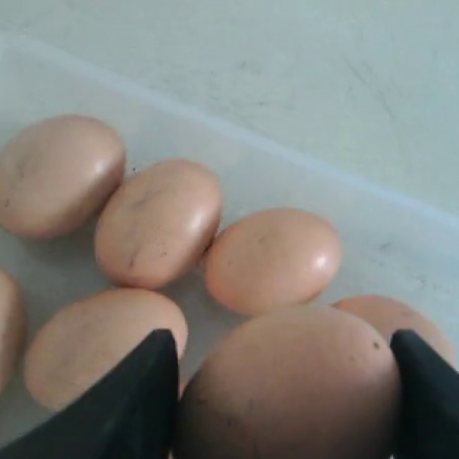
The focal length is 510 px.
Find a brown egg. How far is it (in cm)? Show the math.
Location: (56, 171)
Edge pixels: (9, 231), (97, 120)
Size in the image = sqrt((97 - 9)**2 + (231 - 120)**2) = 142 px
Physical size ~ 5.4 cm
Depth = focal length * physical size / size in the image = 510 * 5.4 / 142 = 19.4 cm
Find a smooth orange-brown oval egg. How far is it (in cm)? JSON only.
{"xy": [85, 340], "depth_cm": 18.2}
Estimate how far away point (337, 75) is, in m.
0.28
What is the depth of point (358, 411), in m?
0.09
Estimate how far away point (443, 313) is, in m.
0.26
